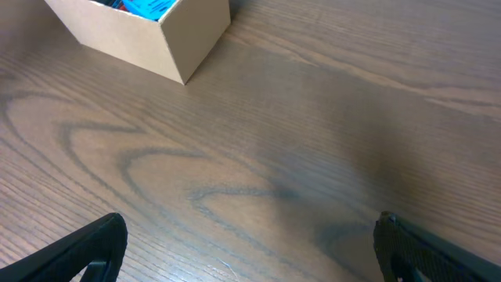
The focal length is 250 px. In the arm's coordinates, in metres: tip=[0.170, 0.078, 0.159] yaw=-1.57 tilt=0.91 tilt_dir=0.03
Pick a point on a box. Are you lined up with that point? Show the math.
Box: at (166, 45)
Going straight down, the gripper lands at: (255, 257)
Gap right in the picture ≈ -0.094 m
Gap up in the picture ≈ 0.205 m
Picture right, in the arm's axes = (cos(yaw), sin(yaw)) = (cos(-1.57), sin(-1.57)) = (0.001, -1.000)
Picture up, in the arm's axes = (-sin(yaw), cos(yaw)) = (1.000, 0.001)
Move = gap right * picture right + gap up * picture up = -0.094 * (0.001, -1.000) + 0.205 * (1.000, 0.001) = (0.205, 0.094) m
Target = tip + move = (0.170, 0.078) + (0.205, 0.094) = (0.375, 0.172) m
Distance to move = sqrt(0.205^2 + 0.094^2) = 0.226 m
Lined up (within 0.02 m)? 0.226 >= 0.02, so no
